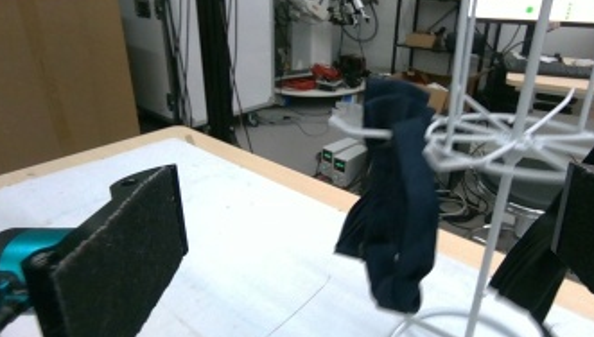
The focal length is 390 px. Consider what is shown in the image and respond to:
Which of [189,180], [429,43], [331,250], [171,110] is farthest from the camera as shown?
[429,43]

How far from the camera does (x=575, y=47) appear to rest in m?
2.146

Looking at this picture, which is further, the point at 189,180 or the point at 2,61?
the point at 2,61

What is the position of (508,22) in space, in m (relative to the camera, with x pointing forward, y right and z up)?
(1.465, 0.837, 0.579)

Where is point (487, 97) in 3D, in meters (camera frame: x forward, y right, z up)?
(2.676, 1.359, 0.506)

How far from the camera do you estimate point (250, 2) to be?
2353 millimetres

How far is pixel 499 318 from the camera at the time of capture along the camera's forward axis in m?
0.349

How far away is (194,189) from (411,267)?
17.44 inches

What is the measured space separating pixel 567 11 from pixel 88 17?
2012 mm

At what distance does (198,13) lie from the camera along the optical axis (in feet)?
4.727

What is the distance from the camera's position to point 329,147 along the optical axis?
1.965 meters

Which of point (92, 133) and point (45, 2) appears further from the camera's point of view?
point (92, 133)

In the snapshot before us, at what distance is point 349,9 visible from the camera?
299.4 cm

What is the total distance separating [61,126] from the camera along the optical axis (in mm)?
1905

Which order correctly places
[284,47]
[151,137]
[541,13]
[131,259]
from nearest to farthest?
[131,259], [541,13], [151,137], [284,47]

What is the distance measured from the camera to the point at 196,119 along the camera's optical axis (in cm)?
208.6

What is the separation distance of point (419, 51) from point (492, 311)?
318.7 cm

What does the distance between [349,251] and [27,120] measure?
1.995 metres

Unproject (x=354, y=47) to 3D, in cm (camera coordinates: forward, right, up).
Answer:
(356.1, 53.6, 112.1)

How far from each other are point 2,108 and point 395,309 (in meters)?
2.034

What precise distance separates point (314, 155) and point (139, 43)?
1222 millimetres

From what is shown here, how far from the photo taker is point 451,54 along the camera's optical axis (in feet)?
9.874

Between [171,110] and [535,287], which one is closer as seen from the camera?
[535,287]
